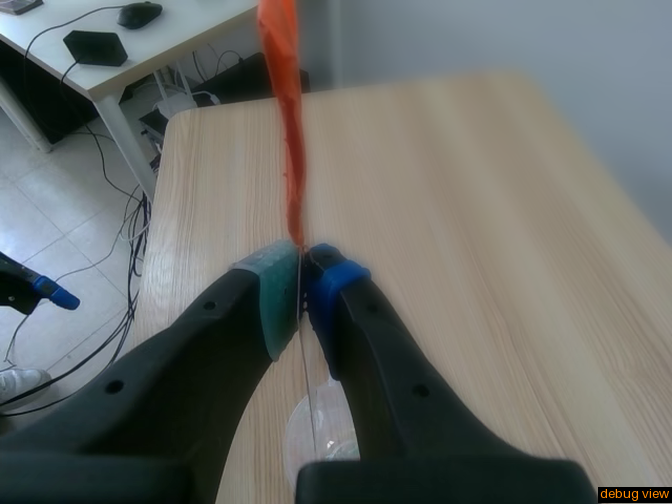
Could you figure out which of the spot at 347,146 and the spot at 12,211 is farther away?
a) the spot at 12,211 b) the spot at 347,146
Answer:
a
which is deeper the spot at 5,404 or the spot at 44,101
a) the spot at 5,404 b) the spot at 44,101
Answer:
b
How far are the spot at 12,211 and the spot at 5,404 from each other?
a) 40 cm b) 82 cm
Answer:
b
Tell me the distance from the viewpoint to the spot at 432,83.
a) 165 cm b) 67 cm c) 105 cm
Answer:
b
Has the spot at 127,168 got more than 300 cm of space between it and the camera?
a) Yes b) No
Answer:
b
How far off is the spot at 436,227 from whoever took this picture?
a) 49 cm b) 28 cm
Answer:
a
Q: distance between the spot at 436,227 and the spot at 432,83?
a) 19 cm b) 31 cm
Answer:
b
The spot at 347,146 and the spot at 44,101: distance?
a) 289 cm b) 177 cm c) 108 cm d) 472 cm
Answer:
b
